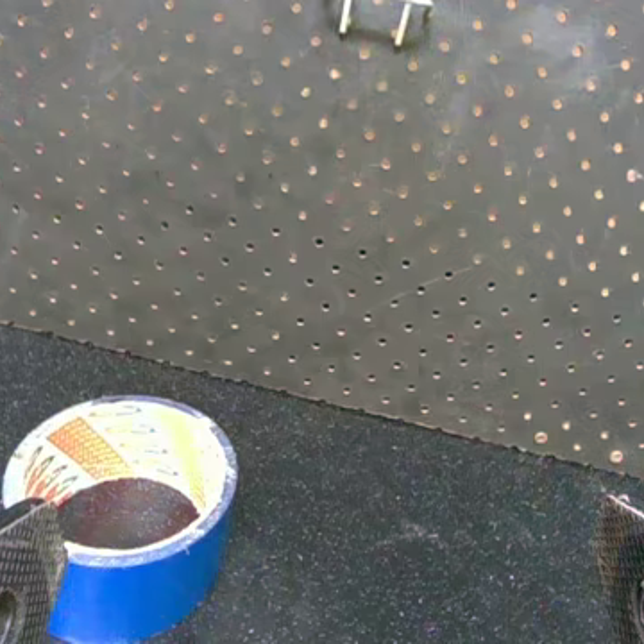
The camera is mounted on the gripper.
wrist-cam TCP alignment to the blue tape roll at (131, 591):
Left 2.8 in / down 4.2 in
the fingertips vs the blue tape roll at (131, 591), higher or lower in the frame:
Higher
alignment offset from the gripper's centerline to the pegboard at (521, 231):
Right 4.1 in / down 1.4 in
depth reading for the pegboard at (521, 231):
12.9 in
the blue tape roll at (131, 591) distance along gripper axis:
2.5 in
